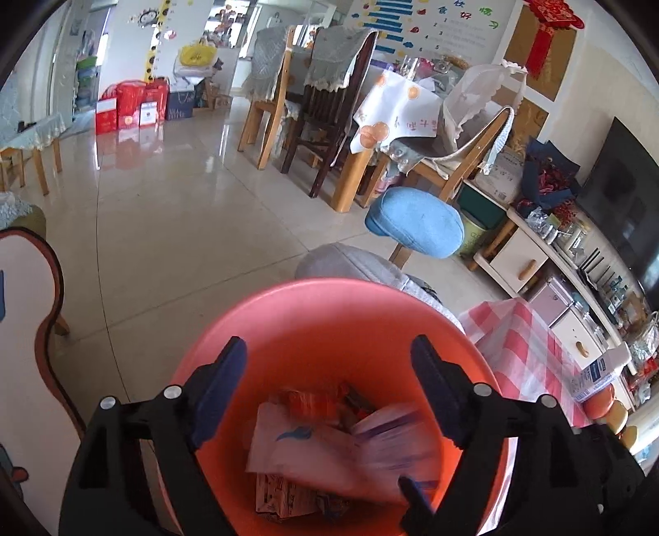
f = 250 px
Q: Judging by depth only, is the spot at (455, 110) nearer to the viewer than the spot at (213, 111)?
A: Yes.
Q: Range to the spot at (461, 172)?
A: 1.033 m.
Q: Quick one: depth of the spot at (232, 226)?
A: 1.010 m.
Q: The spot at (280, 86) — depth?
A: 1.071 m.
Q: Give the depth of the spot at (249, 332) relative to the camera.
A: 0.159 m.
